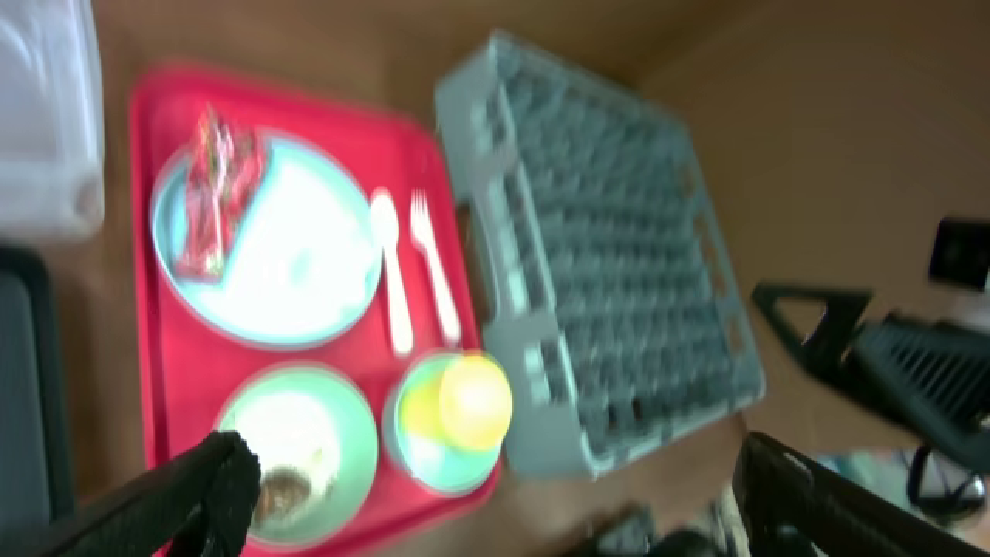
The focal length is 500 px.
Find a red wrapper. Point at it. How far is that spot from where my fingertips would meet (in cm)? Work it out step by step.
Where the fingertips would meet: at (491, 457), depth ≈ 9.5 cm
Red wrapper: at (228, 147), depth ≈ 40.3 cm
Ahead = object depth - fingertip depth = 40.3 - 9.5 = 30.8 cm
Right of the fingertips ≈ -21.6 cm
Down from the fingertips ≈ -14.1 cm
Total distance = sqrt(ahead^2 + right^2 + down^2) = sqrt(30.8^2 + (-21.6)^2 + (-14.1)^2) = 40.2 cm
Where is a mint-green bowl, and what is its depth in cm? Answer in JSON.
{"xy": [311, 381], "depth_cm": 38.4}
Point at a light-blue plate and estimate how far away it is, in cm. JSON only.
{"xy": [290, 296], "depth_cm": 42.2}
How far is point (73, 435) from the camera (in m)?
0.310
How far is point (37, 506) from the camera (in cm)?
29.0
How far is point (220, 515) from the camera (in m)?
0.084
